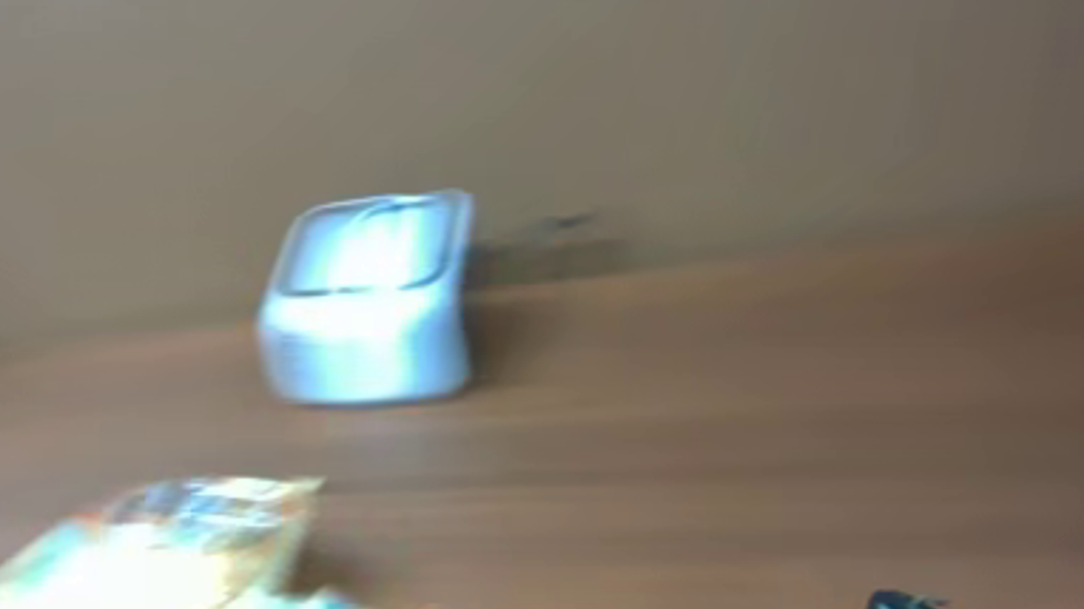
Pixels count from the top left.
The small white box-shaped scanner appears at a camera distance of 54 centimeters.
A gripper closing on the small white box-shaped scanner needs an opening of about 12 centimeters.
